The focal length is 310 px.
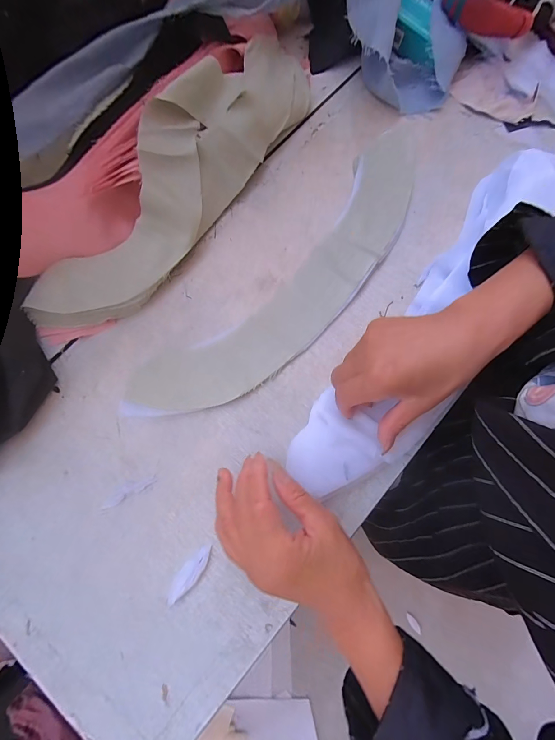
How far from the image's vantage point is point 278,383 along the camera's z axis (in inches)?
12.70

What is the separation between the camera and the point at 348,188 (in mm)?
361

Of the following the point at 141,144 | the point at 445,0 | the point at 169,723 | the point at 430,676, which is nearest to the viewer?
the point at 430,676

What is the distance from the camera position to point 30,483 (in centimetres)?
30.8

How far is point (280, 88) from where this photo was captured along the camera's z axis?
14.22 inches

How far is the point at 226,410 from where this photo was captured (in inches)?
12.45

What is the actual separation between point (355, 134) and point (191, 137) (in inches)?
7.87

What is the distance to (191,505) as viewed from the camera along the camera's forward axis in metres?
0.298

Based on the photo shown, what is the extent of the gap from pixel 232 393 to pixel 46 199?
0.844 feet

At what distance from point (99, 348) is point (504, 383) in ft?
1.293

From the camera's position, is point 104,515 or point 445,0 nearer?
point 104,515

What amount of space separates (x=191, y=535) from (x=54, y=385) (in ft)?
0.675

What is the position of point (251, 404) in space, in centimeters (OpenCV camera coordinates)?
(-2.7, 3.6, 31.9)

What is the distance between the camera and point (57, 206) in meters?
0.304

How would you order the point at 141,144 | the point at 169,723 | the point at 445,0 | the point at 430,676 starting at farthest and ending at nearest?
the point at 445,0, the point at 141,144, the point at 169,723, the point at 430,676

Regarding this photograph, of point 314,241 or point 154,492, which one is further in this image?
point 314,241

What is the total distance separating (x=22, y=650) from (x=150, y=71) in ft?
1.861

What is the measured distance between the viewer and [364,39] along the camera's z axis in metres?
0.359

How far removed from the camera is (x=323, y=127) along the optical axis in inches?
15.24

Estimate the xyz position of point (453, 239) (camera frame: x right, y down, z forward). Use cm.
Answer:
(19.9, -14.7, 35.5)

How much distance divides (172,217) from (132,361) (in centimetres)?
15.3

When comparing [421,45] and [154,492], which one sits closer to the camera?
[154,492]

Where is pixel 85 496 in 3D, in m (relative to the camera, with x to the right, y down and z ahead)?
(-0.185, 0.121, 0.302)
